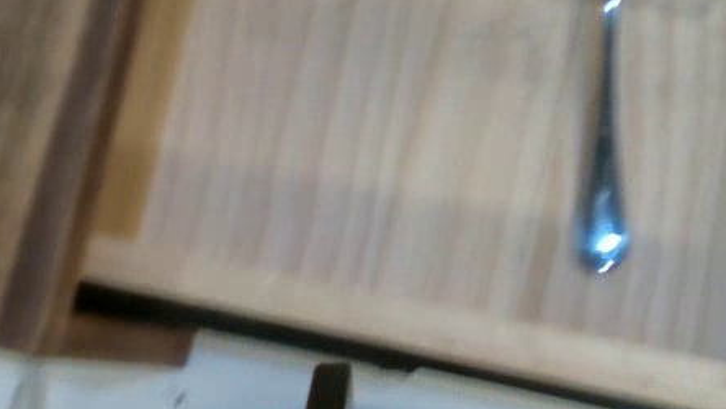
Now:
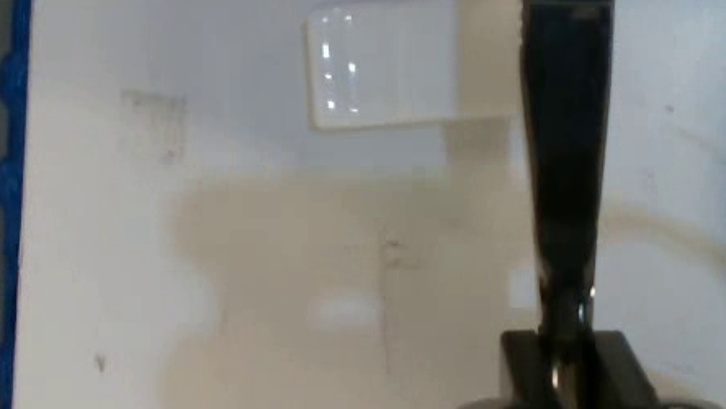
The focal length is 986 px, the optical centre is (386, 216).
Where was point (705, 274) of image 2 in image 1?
out of view
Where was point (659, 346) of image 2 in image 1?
out of view
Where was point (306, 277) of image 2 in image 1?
out of view
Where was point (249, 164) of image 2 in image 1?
out of view
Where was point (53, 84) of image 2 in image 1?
out of view
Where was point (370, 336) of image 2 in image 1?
out of view
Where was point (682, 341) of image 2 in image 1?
out of view
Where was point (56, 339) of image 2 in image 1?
out of view
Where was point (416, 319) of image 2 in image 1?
out of view
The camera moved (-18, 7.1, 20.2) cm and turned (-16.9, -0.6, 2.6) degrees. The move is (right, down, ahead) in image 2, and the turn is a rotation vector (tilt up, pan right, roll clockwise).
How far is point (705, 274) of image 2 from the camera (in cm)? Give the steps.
Same point in image 1: out of view, so can't triangulate
Estimated depth ≈ 25.7 cm
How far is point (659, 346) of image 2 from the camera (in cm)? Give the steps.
Same point in image 1: out of view, so can't triangulate
Estimated depth ≈ 26.0 cm
